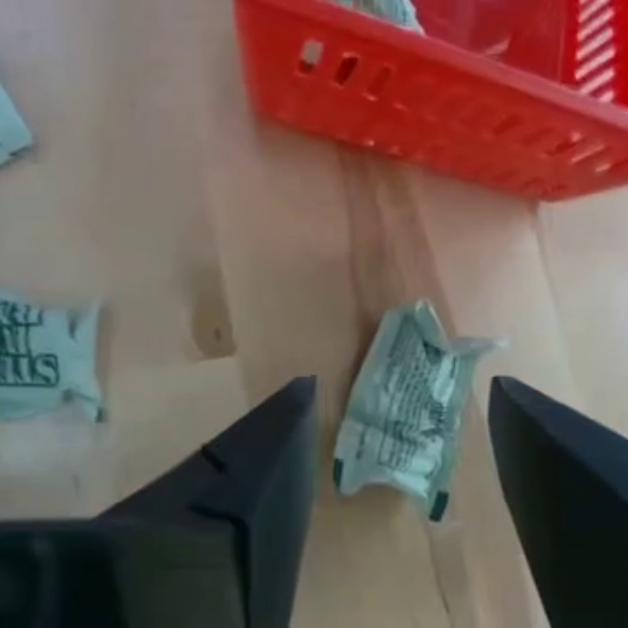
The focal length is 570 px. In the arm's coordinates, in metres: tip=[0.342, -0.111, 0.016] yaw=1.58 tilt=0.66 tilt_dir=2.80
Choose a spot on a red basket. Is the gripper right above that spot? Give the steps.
Red basket: pixel (489, 116)
Where the gripper would land: (382, 415)
Offset right in the picture ~ 0.012 m
Offset up in the picture ~ 0.057 m
Picture right, in the arm's axes = (cos(yaw), sin(yaw)) = (cos(1.58), sin(1.58)) = (-0.009, 1.000)
Picture up, in the arm's axes = (-sin(yaw), cos(yaw)) = (-1.000, -0.009)
Move = offset right * picture right + offset up * picture up = 0.012 * (-0.009, 1.000) + 0.057 * (-1.000, -0.009) = (-0.057, 0.011) m
Target = tip + move = (0.342, -0.111) + (-0.057, 0.011) = (0.285, -0.100) m
Distance to move = sqrt((-0.057)**2 + 0.011**2) = 0.058 m
Lined up (within 0.02 m)? 0.058 >= 0.02, so no
